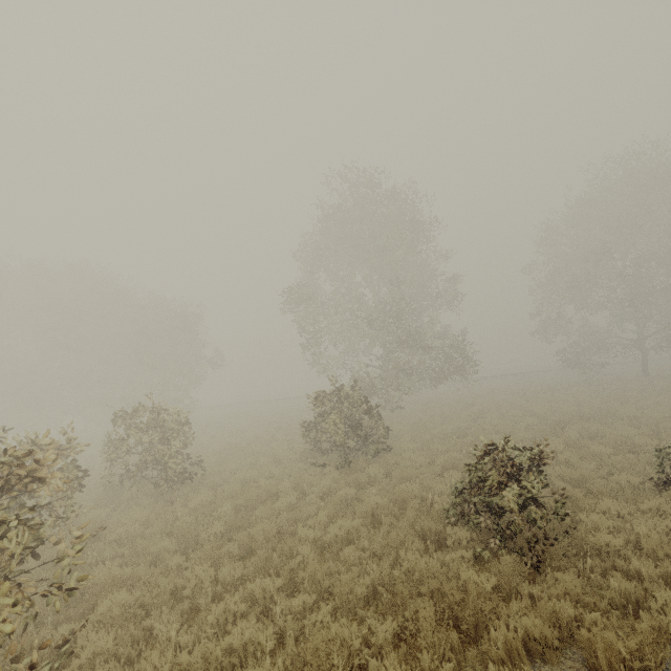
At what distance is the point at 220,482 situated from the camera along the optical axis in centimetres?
1214

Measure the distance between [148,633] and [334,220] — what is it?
72.5 ft

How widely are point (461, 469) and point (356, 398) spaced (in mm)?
4200

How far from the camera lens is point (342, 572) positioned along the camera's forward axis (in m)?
6.17

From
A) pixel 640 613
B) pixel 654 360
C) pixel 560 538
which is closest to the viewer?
pixel 640 613

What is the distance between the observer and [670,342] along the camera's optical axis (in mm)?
31094

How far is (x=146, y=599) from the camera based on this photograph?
6.01m

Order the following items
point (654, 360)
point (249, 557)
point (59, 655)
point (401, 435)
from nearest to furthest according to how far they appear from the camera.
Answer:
1. point (59, 655)
2. point (249, 557)
3. point (401, 435)
4. point (654, 360)

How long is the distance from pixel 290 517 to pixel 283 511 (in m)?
0.79

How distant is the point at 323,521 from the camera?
26.9 feet

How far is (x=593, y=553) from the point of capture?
606cm

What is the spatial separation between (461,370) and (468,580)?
20509 millimetres

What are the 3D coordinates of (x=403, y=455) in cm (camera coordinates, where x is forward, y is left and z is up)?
(1303, -263, -466)

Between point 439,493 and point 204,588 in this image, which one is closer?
point 204,588

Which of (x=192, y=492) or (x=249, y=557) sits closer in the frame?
(x=249, y=557)

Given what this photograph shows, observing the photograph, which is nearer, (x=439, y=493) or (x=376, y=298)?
(x=439, y=493)

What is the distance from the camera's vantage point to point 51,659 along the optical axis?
5.04 metres

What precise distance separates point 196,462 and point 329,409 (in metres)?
5.99

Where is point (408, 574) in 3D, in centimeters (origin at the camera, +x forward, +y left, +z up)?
(596, -130, -424)

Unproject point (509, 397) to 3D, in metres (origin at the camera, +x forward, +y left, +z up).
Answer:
(26.56, -13.74, -4.94)

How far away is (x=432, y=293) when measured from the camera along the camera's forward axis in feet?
85.5

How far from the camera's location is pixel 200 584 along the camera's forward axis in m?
6.26
